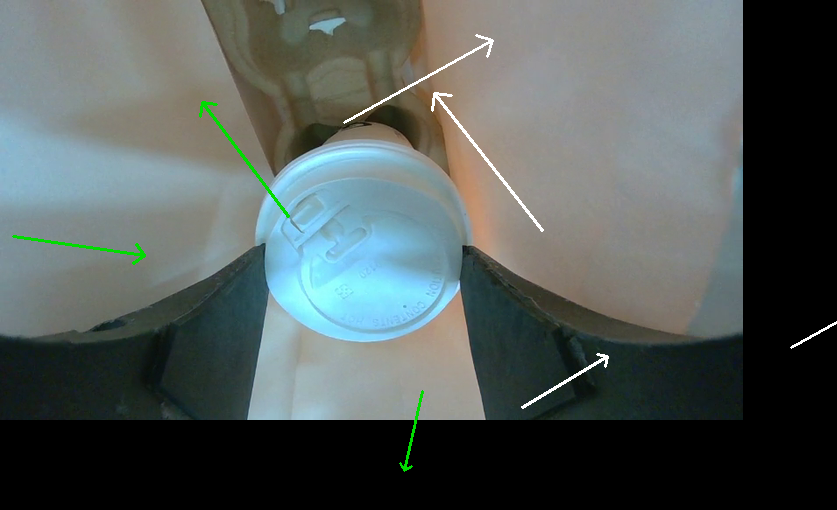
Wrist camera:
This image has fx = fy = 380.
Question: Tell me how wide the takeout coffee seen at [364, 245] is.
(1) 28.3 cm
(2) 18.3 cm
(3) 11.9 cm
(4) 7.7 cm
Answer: 4

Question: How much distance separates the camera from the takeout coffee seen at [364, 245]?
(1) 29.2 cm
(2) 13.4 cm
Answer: 2

